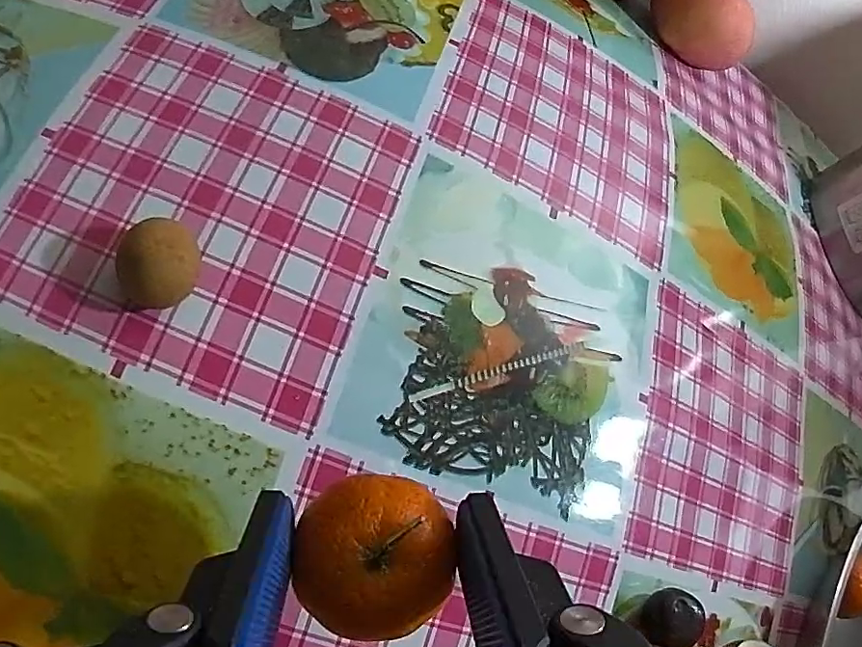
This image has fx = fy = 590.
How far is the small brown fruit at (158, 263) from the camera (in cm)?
16.9
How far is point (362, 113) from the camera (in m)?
0.214
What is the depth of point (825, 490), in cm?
25.2
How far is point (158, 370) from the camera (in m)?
0.167
